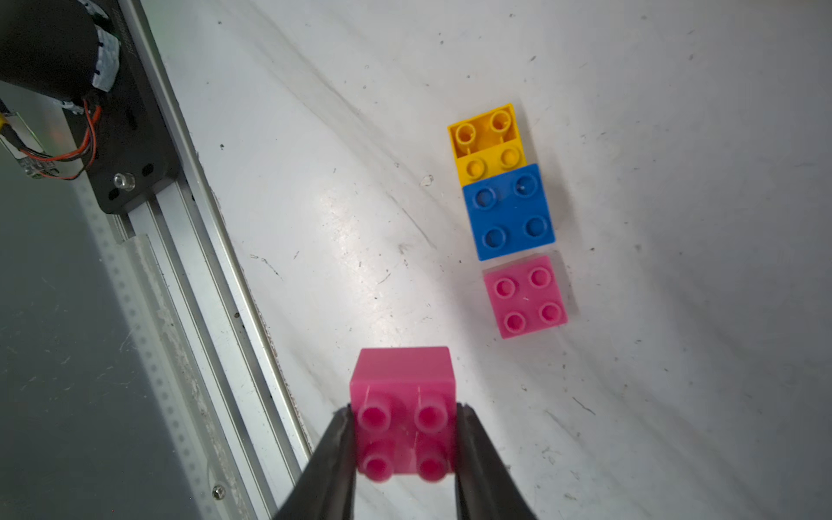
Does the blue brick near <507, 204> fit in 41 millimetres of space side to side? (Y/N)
Y

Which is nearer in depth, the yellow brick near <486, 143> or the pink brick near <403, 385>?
The nearer one is the pink brick.

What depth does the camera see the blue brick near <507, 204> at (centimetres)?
Depth: 12 centimetres.

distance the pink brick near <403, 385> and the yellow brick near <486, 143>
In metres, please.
Close to 0.11 metres.

